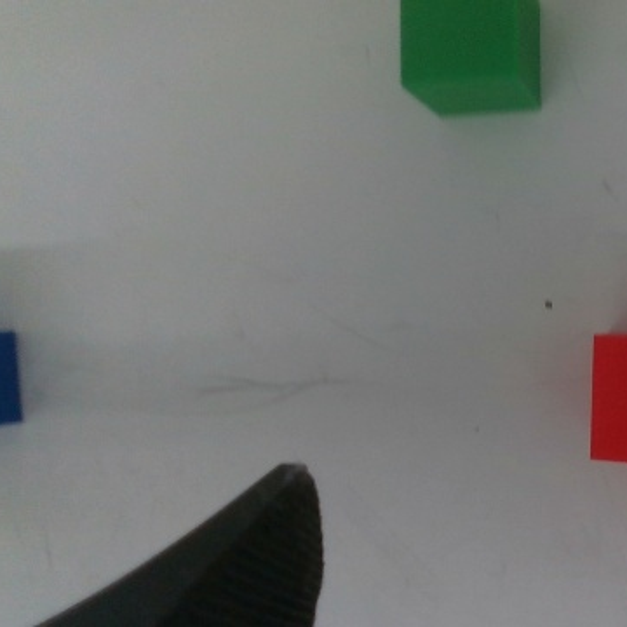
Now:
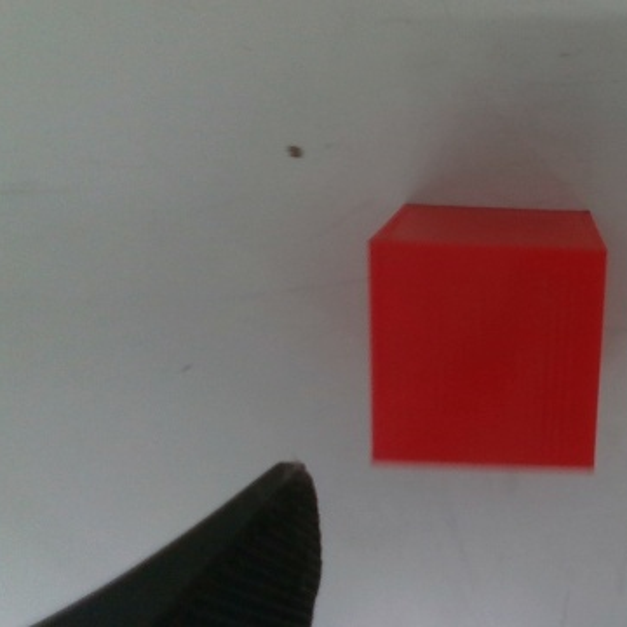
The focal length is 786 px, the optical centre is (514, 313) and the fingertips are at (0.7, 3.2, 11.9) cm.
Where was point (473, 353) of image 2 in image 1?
out of view
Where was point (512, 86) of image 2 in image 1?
out of view
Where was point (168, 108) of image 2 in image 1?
[483, 283]
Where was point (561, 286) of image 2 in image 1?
out of view
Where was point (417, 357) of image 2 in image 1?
[617, 398]
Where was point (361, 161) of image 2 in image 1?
[585, 309]
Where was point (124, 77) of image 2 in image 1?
[462, 266]
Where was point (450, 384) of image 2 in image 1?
out of view
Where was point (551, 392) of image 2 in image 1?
out of view
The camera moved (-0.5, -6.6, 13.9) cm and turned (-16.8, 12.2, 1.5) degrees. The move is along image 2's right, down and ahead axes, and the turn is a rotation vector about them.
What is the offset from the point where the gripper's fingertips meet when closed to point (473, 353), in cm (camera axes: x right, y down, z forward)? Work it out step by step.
Match in image 1: out of view, so can't triangulate
Estimated depth: about 16.2 cm
Right of the camera = (x - centre x) * depth / focal length = (473 - 514) * 16.2 / 786 = -0.8 cm
Down from the camera = (y - centre y) * depth / focal length = (353 - 313) * 16.2 / 786 = 0.8 cm
From the fingertips = (right, down, depth) - fingertips = (-0.8, 0.8, 16.2) - (0.7, 3.2, 11.9) = (-1.5, -2.4, 4.3) cm
Would the fingertips close on that exact spot? no
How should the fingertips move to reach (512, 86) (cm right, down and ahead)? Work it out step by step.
Match in image 1: out of view, so can't triangulate
Estimated depth: about 19.6 cm
Right of the camera = (x - centre x) * depth / focal length = (512 - 514) * 19.6 / 786 = 0.0 cm
Down from the camera = (y - centre y) * depth / focal length = (86 - 313) * 19.6 / 786 = -5.7 cm
From the fingertips = (right, down, depth) - fingertips = (0.0, -5.7, 19.6) - (0.7, 3.2, 11.9) = (-0.7, -8.9, 7.7) cm
Would the fingertips close on that exact spot? no
